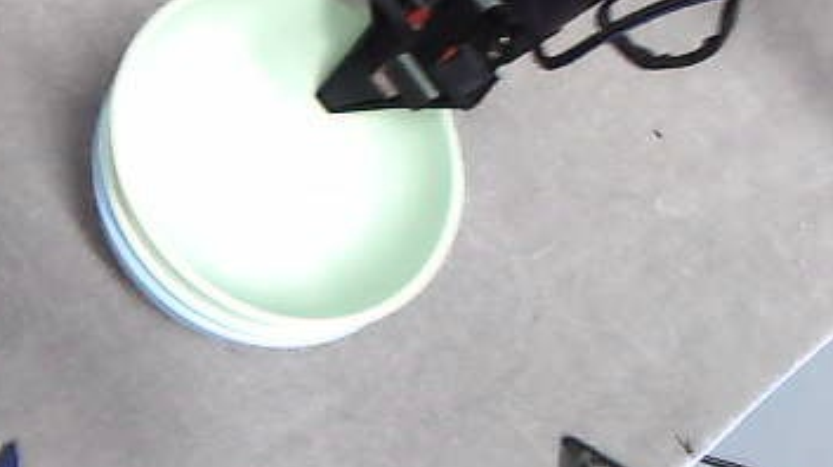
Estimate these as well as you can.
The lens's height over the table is 42 cm.
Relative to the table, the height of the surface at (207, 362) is 0 cm.
